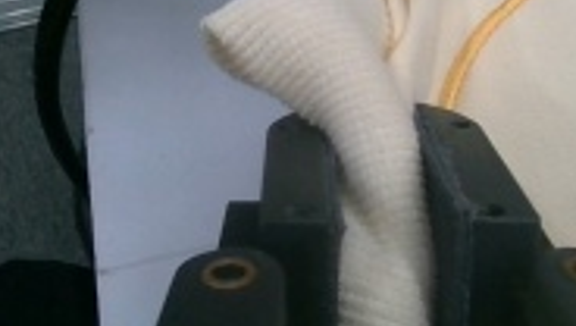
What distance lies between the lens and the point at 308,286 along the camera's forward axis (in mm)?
80

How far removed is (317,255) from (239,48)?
0.037 metres

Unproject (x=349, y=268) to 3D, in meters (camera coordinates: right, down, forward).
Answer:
(0.008, 0.014, 0.093)

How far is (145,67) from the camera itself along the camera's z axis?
0.236 meters

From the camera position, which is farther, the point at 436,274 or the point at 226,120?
the point at 226,120

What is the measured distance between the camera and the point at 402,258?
9.3 centimetres

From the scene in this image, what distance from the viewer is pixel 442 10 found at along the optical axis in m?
0.159

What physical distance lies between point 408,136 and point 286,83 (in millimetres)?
20

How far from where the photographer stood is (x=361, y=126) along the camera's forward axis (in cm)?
9.6

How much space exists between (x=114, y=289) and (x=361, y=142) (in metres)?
0.121

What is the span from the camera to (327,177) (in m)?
0.089

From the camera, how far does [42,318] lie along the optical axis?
283 millimetres

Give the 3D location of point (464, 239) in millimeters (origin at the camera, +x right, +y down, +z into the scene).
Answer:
(20, 9, 78)

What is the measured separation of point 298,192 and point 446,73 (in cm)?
8.5

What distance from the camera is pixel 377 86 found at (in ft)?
0.330

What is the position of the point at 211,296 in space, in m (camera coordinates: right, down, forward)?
(-0.007, 0.013, 0.068)

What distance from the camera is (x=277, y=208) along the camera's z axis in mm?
82

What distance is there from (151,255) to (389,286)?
0.395 ft

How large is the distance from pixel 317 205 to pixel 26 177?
981 millimetres
